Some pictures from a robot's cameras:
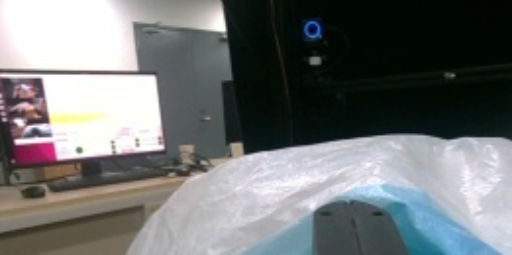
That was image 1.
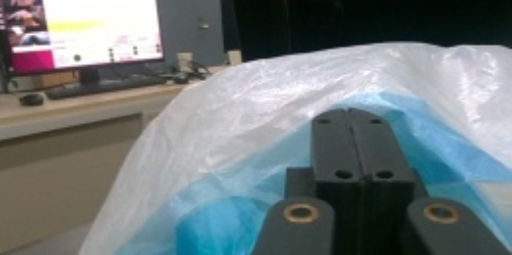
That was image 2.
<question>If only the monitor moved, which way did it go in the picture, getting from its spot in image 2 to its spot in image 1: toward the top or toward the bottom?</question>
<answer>toward the bottom</answer>
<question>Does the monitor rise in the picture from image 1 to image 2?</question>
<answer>yes</answer>
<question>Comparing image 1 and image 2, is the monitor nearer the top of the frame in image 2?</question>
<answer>yes</answer>
